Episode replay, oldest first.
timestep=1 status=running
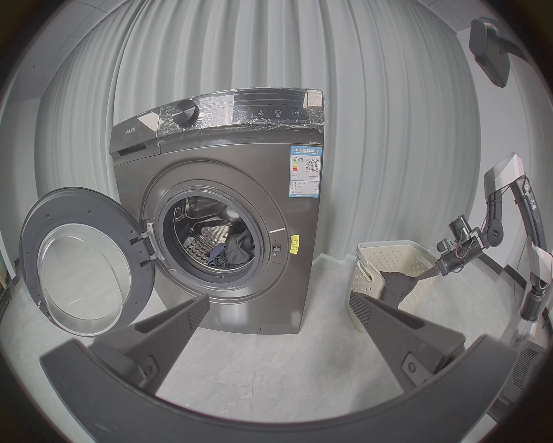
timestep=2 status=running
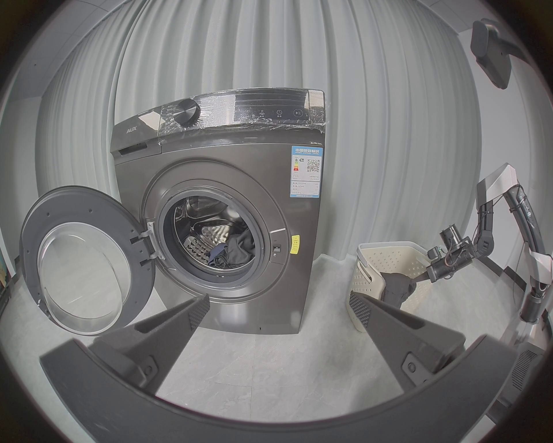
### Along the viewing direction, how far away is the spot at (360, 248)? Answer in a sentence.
The distance from the camera to the spot at (360, 248) is 0.583 metres.

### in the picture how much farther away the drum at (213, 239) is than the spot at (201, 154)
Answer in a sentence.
Compared with the spot at (201, 154), the drum at (213, 239) is farther from the lens by 0.439 metres.

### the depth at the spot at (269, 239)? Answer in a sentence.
Seen from the camera, the spot at (269, 239) lies at a depth of 0.378 metres.

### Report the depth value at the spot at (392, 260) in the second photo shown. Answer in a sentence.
The camera sees the spot at (392, 260) in the second photo shown at a depth of 0.649 metres.

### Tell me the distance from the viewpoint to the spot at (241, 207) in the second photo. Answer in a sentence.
The spot at (241, 207) in the second photo lies at roughly 0.340 metres from the camera.

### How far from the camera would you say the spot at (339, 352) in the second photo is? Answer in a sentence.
The spot at (339, 352) in the second photo has a depth from the camera of 0.462 metres.

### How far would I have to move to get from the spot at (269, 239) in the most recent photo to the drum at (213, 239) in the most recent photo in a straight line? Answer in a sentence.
The 3D distance between the spot at (269, 239) in the most recent photo and the drum at (213, 239) in the most recent photo comes to 0.467 metres.

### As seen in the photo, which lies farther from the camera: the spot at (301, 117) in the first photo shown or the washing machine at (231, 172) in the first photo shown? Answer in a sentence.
For the spot at (301, 117) in the first photo shown versus the washing machine at (231, 172) in the first photo shown, the deeper object is the washing machine at (231, 172) in the first photo shown.

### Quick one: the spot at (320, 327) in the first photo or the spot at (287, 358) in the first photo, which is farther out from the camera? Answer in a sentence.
Between the spot at (287, 358) in the first photo and the spot at (320, 327) in the first photo, the one lying at greater depth is the spot at (320, 327) in the first photo.

